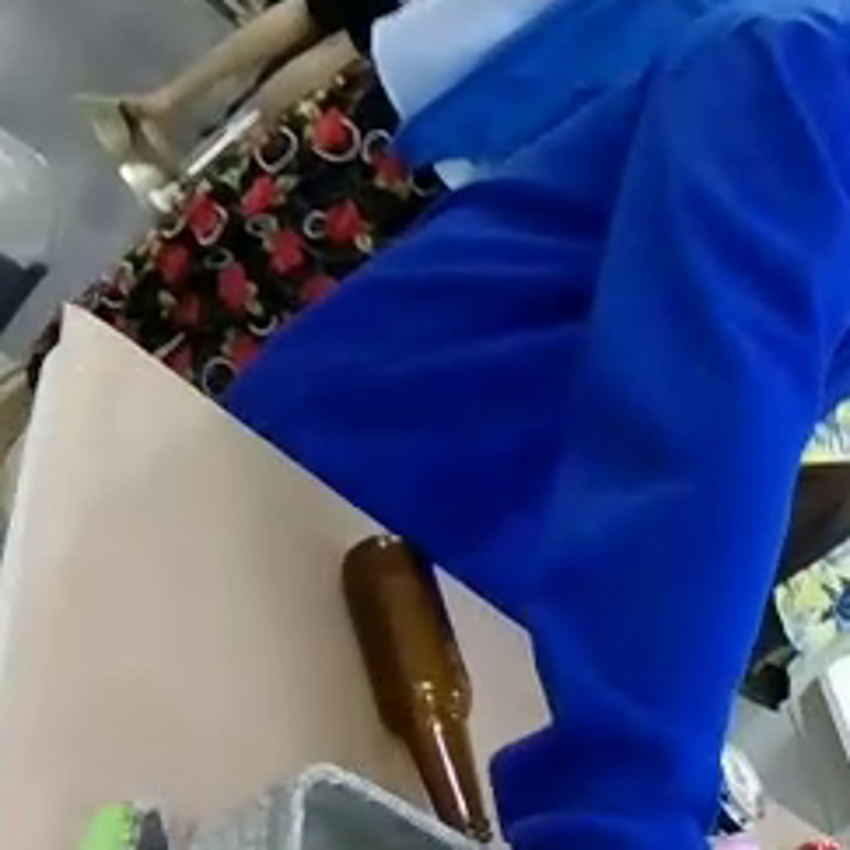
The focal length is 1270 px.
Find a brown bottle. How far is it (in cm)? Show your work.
Pixel: (400, 617)
Endpoints: (380, 704), (467, 678)
Size in the image = √((467 - 380)² + (704 - 678)²) = 91 px
Real size ≈ 5.3 cm
Depth = focal length × real size / size in the image = 1270 × 5.3 / 91 = 74.0 cm
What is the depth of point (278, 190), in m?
1.472
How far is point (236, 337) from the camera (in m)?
1.528
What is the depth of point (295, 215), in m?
1.475
